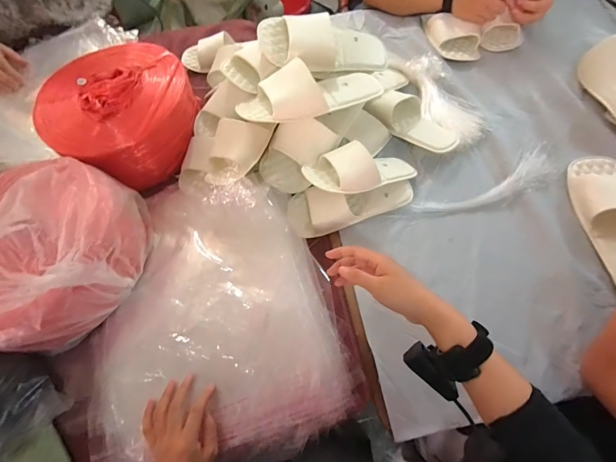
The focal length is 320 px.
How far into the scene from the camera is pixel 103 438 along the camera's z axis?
0.437 m

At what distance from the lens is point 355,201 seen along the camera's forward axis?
59.2cm

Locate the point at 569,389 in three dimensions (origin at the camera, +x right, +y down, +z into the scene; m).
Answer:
(0.377, 0.230, 0.461)

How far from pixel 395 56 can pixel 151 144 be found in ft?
1.959

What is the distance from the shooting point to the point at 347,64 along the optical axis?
0.615 metres

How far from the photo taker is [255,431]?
1.478ft

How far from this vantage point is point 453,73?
27.61 inches

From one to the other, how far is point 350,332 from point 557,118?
0.598 meters

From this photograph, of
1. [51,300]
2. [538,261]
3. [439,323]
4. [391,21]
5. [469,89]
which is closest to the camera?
[439,323]

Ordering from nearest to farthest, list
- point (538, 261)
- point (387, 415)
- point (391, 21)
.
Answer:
point (387, 415)
point (538, 261)
point (391, 21)

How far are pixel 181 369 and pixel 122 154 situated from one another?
375mm

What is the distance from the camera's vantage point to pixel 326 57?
569 mm

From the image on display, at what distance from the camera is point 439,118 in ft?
2.183

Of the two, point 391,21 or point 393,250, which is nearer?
point 393,250

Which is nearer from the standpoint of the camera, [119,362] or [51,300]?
[51,300]

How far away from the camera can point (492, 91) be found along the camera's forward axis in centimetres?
69.8

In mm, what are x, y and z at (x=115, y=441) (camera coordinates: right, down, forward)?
(-263, 288, 436)

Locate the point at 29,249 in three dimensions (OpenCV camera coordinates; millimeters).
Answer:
(-344, 23, 394)

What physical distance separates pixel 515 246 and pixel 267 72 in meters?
0.520

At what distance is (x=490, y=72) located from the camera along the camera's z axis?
716 mm

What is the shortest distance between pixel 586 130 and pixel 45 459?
3.387 feet

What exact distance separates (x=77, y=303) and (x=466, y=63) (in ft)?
2.881

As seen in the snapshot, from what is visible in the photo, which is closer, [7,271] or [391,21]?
[7,271]
